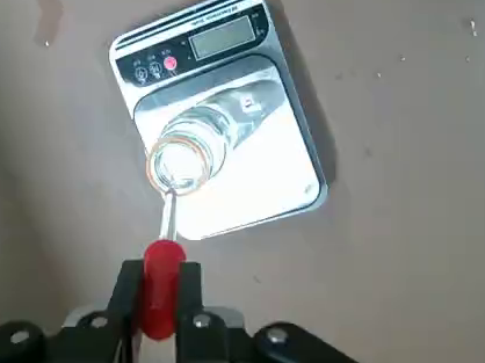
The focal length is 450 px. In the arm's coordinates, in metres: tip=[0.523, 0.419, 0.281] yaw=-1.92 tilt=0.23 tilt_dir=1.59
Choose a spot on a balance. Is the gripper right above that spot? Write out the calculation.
Balance: at (214, 49)
Where the gripper would land: (240, 133)
Gap right in the picture ≈ -0.025 m
Gap up in the picture ≈ 0.072 m
Picture right, in the arm's axes = (cos(yaw), sin(yaw)) = (cos(-1.92), sin(-1.92)) = (-0.342, -0.940)
Picture up, in the arm's axes = (-sin(yaw), cos(yaw)) = (0.940, -0.342)
Move = gap right * picture right + gap up * picture up = -0.025 * (-0.342, -0.940) + 0.072 * (0.940, -0.342) = (0.076, -0.001) m
Target = tip + move = (0.523, 0.419) + (0.076, -0.001) = (0.599, 0.418) m
Distance to move = sqrt(0.076^2 + (-0.001)^2) = 0.076 m
Lined up (within 0.02 m)? 0.076 >= 0.02, so no
